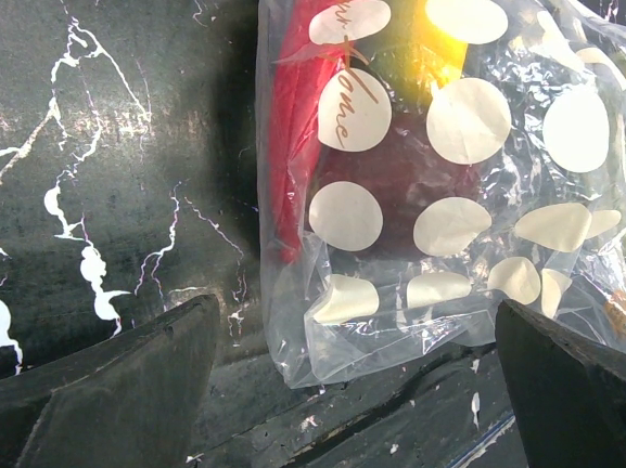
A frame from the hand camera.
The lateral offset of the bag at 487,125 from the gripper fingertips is 4.5 centimeters to the right.
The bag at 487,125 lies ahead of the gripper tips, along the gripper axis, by 5.3 centimeters.
